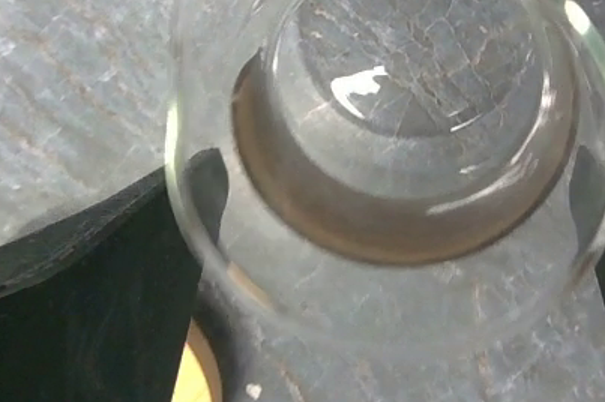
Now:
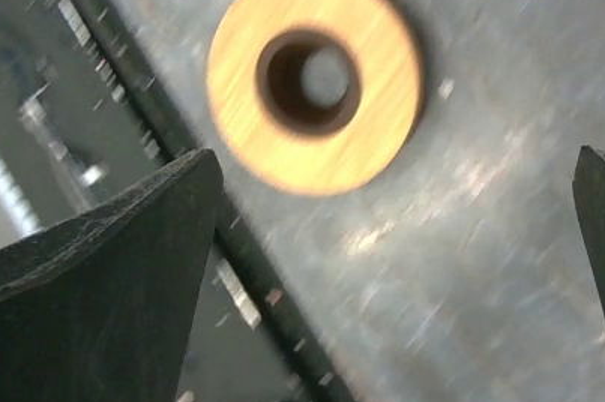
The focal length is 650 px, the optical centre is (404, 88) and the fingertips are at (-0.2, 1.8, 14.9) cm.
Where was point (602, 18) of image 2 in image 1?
[453, 331]
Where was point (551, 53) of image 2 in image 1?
[388, 365]
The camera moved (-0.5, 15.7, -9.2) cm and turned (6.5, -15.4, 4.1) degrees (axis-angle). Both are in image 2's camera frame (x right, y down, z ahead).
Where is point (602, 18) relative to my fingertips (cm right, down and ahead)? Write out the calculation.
Same point in image 1: (453, 331)
Lens distortion: small
Corrected for the turn = (453, 331) rotated by (-6.5, 15.4, -4.1) degrees = (668, 427)
Parallax in y = 427 - 18 = 409 px
Pixels from centre = 427 - 88 = 339 px
Depth = (focal length × move down - pixels from centre × move ahead) / parallax = (650 × 15.7 - 339 × (-9.2)) / 409 = (10205 - (-3118.8)) / 409 = 13323.8 / 409 = 32.6 cm
Right of the camera = (x - centre x) × depth / focal length = (602 - 404) × 32.6 / 650 = 9.9 cm
Down from the camera = (y - centre y) × depth / focal length = (18 - 88) × 32.6 / 650 = -3.5 cm
From the fingertips = (right, down, depth) - fingertips = (9.9, -3.5, 32.6) - (-0.2, 1.8, 14.9) = (10.1, -5.3, 17.7) cm
Is that point where the fingertips would close? no
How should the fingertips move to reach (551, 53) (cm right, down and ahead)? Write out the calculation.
Same point in image 1: (388, 365)
Lens distortion: small
Corrected for the turn = (388, 365) rotated by (-6.5, 15.4, -4.1) degrees = (595, 463)
Parallax in y = 463 - 53 = 410 px
Pixels from centre = 463 - 88 = 375 px
Depth = (focal length × move down - pixels from centre × move ahead) / parallax = (650 × 15.7 - 375 × (-9.2)) / 410 = (10205 - (-3450)) / 410 = 13655 / 410 = 33.3 cm
Right of the camera = (x - centre x) × depth / focal length = (551 - 404) × 33.3 / 650 = 7.5 cm
Down from the camera = (y - centre y) × depth / focal length = (53 - 88) × 33.3 / 650 = -1.8 cm
From the fingertips = (right, down, depth) - fingertips = (7.5, -1.8, 33.3) - (-0.2, 1.8, 14.9) = (7.7, -3.6, 18.4) cm
Is that point where the fingertips would close? no
